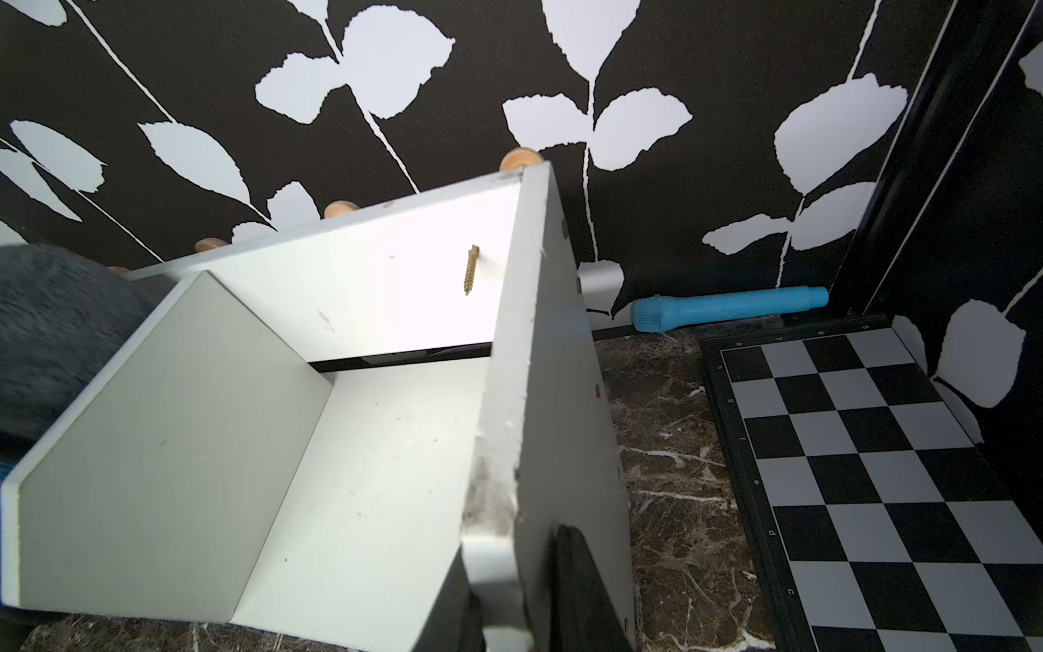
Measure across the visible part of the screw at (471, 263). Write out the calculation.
True size ≈ 2.1 cm
Opposite edges: (465, 294), (475, 245)
Size in the image = √((475 - 465)² + (294 - 245)²) = 50 px
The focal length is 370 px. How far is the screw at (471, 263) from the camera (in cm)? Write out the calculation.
Depth = focal length × true size / size in the image = 370 × 2.1 / 50 = 15.5 cm
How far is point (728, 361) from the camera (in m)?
0.408
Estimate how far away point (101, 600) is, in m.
0.146
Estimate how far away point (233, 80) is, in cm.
34.1
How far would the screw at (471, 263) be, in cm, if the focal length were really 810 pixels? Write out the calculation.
Depth = focal length × true size / size in the image = 810 × 2.1 / 50 = 34.0 cm
